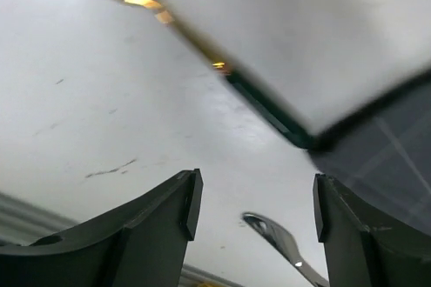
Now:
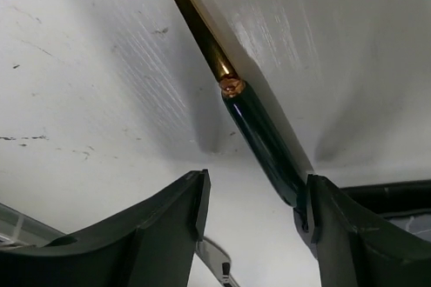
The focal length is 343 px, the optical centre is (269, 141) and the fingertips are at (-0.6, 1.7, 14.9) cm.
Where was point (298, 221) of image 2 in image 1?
[316, 161]
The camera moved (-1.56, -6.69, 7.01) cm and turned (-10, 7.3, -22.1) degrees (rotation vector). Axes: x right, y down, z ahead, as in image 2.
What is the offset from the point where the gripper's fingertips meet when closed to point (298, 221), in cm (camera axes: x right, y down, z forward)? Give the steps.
Match in image 1: (316, 161)
Lens distortion: small
With the camera's turn undone = (316, 161) rotated by (10, -7.3, 22.1) degrees = (274, 110)
Disparity in y = 110 - 221 = -111 px
Pixels from centre = 110 - 141 = -31 px
Depth = (focal length × move down - pixels from centre × move ahead) / disparity = (343 × (-6.69) - (-31) × 7.01) / (-111) = (-2294.67 - (-217.31)) / (-111) = -2077.36 / (-111) = 18.7 cm
Right of the camera = (x - centre x) × depth / focal length = (298 - 269) × 18.7 / 343 = 1.6 cm
Down from the camera = (y - centre y) × depth / focal length = (221 - 141) × 18.7 / 343 = 4.4 cm
From the fingertips = (right, down, depth) - fingertips = (1.6, 4.4, 18.7) - (-0.6, 1.7, 14.9) = (2.2, 2.7, 3.8) cm
Would closing now pinch that exact spot? no
